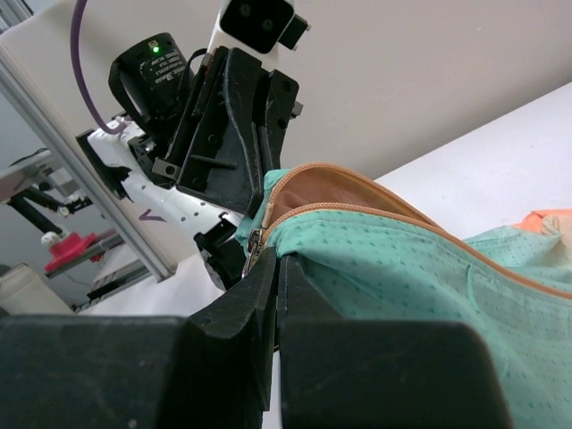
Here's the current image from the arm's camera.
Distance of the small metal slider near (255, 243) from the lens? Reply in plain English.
The z-distance from the camera to the small metal slider near (255, 243) is 6.2 inches.
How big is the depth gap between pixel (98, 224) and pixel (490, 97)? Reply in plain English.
With pixel (490, 97) set to zero depth, pixel (98, 224) sits at 24.4 inches.
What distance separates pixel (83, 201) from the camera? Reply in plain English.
The camera's distance to pixel (83, 201) comes out to 47.4 inches.
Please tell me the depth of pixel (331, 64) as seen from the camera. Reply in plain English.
In this image, the depth of pixel (331, 64) is roughly 26.4 inches.
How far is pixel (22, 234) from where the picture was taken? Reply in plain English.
The image puts pixel (22, 234) at a depth of 57.9 inches.
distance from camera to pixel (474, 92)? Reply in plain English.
From the viewpoint of this photo, pixel (474, 92) is 28.3 inches away.
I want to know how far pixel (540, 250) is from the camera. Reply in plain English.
The depth at pixel (540, 250) is 13.1 inches.
